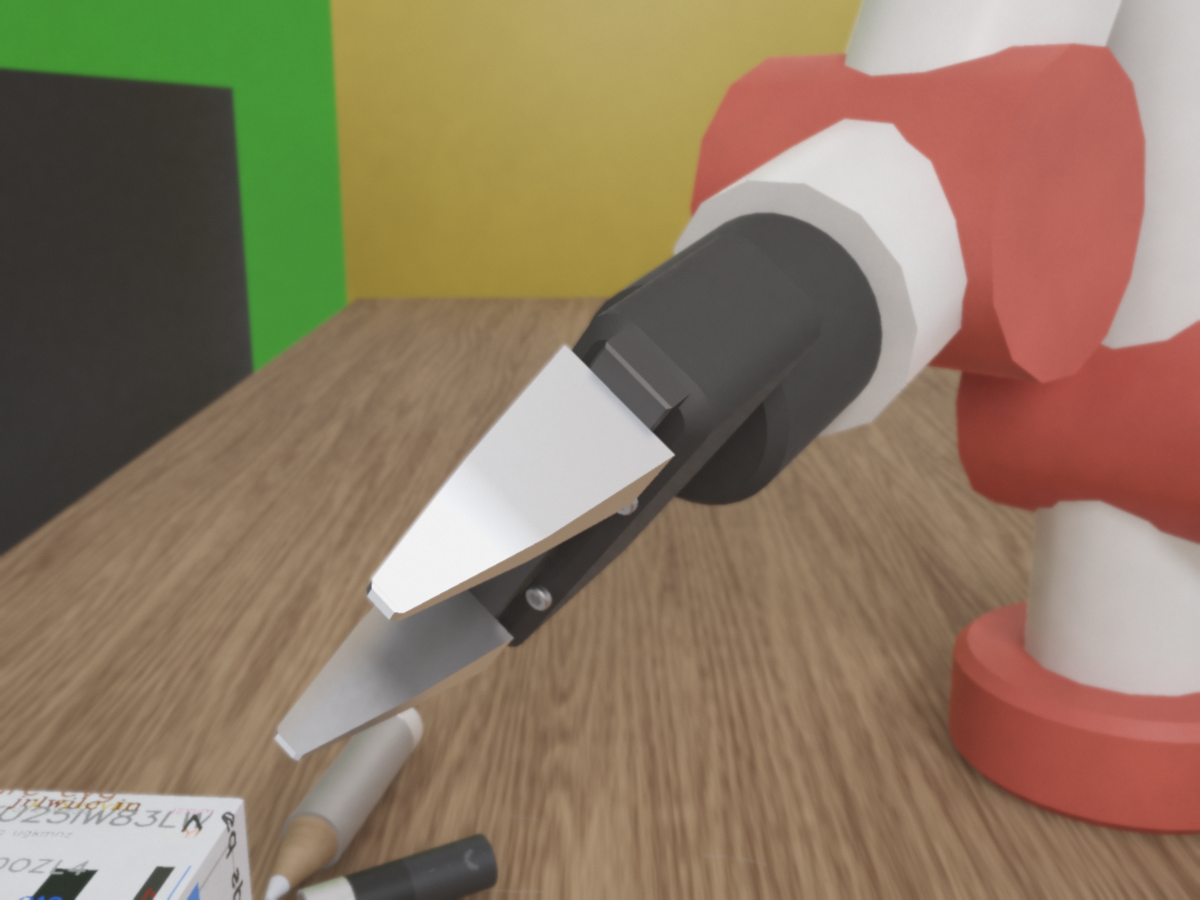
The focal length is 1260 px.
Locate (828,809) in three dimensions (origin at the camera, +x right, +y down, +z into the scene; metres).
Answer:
(0.068, 0.107, 0.374)

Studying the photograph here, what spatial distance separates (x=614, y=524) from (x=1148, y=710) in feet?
0.735

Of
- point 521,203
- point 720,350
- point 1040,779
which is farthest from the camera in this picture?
point 521,203

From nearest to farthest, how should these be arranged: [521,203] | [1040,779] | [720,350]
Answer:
1. [720,350]
2. [1040,779]
3. [521,203]

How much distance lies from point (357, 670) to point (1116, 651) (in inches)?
9.82

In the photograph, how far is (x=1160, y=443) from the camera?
33.7 centimetres

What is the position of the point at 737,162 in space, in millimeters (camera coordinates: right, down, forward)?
(34, -72, 314)

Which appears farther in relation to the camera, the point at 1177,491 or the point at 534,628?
the point at 1177,491

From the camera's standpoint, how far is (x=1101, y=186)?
0.300m

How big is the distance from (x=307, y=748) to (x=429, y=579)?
5.1cm

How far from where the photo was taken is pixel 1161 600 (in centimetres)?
36.1

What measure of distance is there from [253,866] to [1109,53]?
30.1 cm

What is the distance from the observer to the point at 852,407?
0.276 m

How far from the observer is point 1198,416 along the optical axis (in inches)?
12.99

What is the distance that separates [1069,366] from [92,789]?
1.009 feet

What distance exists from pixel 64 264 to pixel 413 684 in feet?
2.845

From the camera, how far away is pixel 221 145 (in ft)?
4.492

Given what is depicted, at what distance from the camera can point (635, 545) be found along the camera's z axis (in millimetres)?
606

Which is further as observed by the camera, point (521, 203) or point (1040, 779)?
point (521, 203)

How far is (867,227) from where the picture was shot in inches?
9.98

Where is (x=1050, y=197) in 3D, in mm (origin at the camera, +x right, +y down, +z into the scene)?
(101, -57, 283)

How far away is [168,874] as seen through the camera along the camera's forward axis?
205mm
